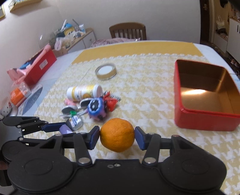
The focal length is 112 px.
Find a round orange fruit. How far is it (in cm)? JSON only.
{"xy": [117, 135], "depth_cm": 12.7}
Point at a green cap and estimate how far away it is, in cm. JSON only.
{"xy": [73, 113], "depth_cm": 29.1}
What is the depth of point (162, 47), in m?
0.46
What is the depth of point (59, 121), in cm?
30.4
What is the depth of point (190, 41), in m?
0.97
